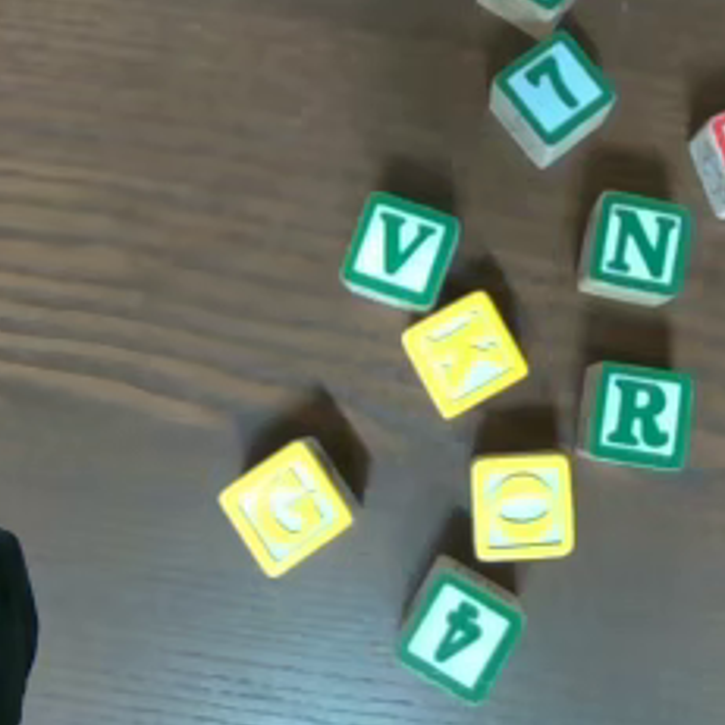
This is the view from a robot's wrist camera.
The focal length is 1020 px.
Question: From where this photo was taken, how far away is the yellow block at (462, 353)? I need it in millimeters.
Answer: 315 mm

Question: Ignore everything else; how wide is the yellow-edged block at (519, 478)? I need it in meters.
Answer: 0.029 m

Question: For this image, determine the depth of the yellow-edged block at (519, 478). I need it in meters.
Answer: 0.310 m

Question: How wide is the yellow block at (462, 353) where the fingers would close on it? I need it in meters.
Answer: 0.030 m

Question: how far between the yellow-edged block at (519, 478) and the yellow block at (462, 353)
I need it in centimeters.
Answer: 4.2 cm

